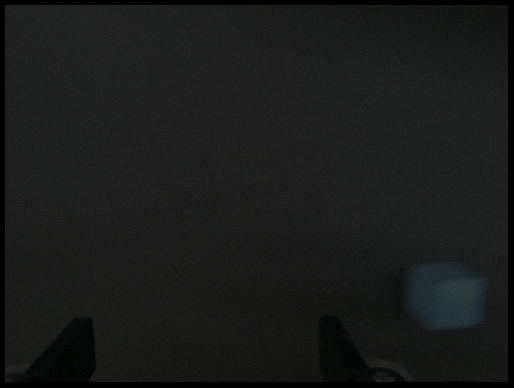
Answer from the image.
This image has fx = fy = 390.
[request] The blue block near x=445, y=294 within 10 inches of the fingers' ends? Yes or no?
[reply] no
